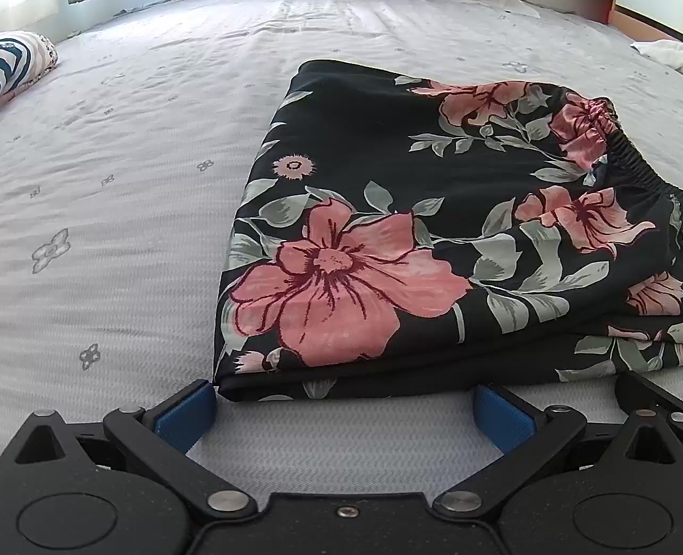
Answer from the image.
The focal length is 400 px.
### what depth is the bed near [83, 194] at
A) 559 mm
B) 258 mm
C) 119 mm
B

### Depth estimate for the spot at [296, 169], please.
A) 488 mm
B) 235 mm
C) 339 mm
B

### At what distance from the camera does the folded pants near [429, 231] appear?
A) 210 mm
B) 142 mm
C) 96 mm
A

### Of the spot at [553, 237] and the spot at [516, 28], which lies nearer to the camera?
A) the spot at [516, 28]
B) the spot at [553, 237]
B

### What is the depth value of the spot at [264, 445]?
A) 54 mm
B) 138 mm
C) 86 mm
B

### How far away does the spot at [310, 212] sit from the point where this was shot?
A) 208 mm
B) 138 mm
A

### Compute the depth of the spot at [231, 410] in camera coordinates.
A) 261 mm
B) 146 mm
B

### How far back from the lens is the spot at [242, 427]?
A) 142 mm
B) 35 mm
C) 70 mm
A

